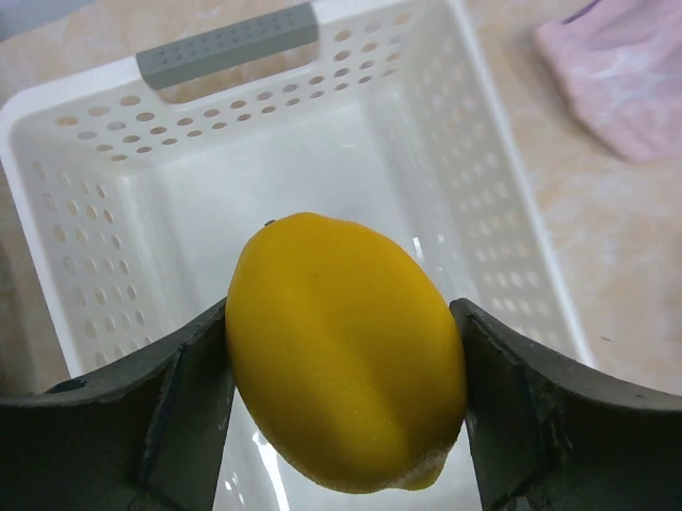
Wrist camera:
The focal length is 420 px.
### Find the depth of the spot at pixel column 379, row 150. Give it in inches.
approx. 10.3 in

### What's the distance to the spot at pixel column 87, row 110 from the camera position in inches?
approx. 7.2 in

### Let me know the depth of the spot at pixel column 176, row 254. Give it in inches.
approx. 9.8 in

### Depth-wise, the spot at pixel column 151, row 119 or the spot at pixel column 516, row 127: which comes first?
the spot at pixel column 151, row 119

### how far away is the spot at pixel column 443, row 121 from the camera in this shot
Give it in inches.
approx. 8.9 in

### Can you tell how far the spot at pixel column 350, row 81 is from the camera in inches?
approx. 9.4 in

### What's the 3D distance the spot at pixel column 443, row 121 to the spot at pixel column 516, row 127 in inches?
approx. 2.9 in

